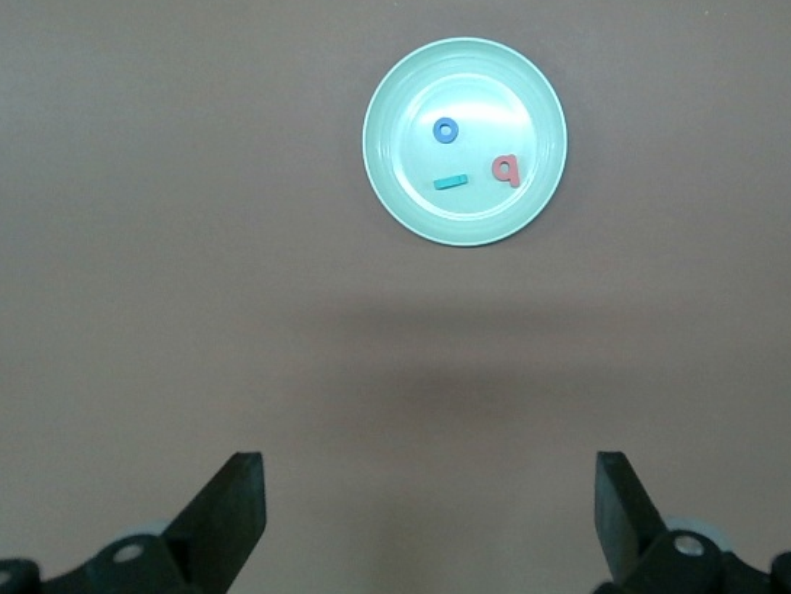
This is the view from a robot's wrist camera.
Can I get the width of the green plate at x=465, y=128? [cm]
Close to 19.6 cm.
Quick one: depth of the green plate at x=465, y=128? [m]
It's about 0.559 m away.
